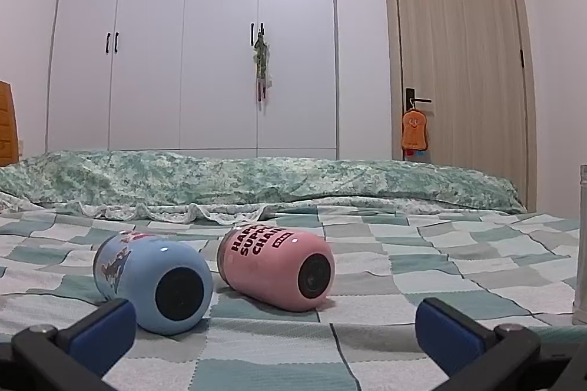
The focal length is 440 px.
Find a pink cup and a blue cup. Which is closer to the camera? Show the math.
Pink cup: pixel (277, 269), depth ≈ 41.8 cm
Blue cup: pixel (153, 282), depth ≈ 34.1 cm
Comparison: 34.1 < 41.8
Closer to the camera: blue cup
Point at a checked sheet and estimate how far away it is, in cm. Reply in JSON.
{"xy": [268, 384], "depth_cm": 25.4}
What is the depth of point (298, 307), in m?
0.422
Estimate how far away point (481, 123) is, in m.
2.339
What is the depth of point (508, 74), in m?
2.323
